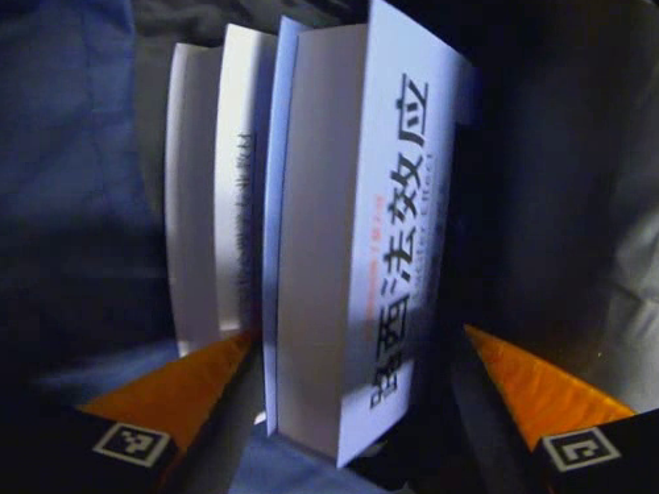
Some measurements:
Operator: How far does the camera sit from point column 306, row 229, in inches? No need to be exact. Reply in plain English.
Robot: Point column 306, row 229 appears at a camera distance of 4 in.
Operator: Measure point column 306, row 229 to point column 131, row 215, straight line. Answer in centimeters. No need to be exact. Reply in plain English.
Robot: The distance separating point column 306, row 229 and point column 131, row 215 is roughly 8 cm.
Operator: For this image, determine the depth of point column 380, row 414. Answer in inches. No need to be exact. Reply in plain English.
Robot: The camera sees point column 380, row 414 at a depth of 6 in.
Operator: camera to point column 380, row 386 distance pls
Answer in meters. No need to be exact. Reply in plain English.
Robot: The range from the camera to point column 380, row 386 is 0.14 m.
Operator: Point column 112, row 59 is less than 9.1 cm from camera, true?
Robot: no
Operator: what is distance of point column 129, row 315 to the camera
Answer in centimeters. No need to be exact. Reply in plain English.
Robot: Along the camera's viewing axis, point column 129, row 315 is 16 cm out.
